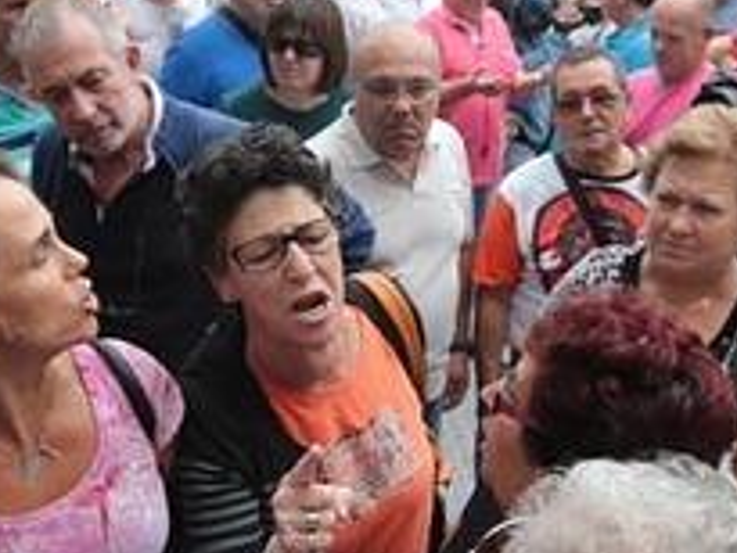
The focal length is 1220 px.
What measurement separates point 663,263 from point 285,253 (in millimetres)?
948

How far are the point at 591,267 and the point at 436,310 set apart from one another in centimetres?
71

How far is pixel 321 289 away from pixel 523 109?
12.5 ft

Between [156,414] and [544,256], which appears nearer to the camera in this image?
[156,414]

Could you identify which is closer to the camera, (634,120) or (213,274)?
(213,274)

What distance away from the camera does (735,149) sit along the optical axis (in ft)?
8.94

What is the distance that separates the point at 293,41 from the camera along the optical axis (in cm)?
404

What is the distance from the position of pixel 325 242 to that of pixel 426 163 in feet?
4.65

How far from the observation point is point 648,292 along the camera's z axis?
2.71 meters

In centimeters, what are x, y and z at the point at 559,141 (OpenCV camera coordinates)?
(54, -38, 355)

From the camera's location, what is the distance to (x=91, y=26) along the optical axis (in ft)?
9.58

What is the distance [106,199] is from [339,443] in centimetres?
117

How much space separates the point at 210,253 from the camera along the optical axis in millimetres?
2248

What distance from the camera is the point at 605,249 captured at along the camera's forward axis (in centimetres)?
302

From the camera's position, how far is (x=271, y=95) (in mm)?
4184

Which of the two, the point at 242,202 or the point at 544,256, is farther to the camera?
the point at 544,256

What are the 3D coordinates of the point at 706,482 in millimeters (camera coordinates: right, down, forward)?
(372, 230, 1380)

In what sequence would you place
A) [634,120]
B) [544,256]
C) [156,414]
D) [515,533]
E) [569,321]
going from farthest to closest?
[634,120] → [544,256] → [156,414] → [569,321] → [515,533]

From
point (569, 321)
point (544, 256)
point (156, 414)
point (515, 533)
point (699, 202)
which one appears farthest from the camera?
point (544, 256)

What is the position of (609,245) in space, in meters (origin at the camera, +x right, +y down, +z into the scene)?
(0.62, -0.08, 3.20)

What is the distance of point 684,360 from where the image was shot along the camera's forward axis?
171 centimetres

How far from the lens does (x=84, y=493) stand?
1824 mm

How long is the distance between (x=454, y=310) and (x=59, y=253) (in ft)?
6.16
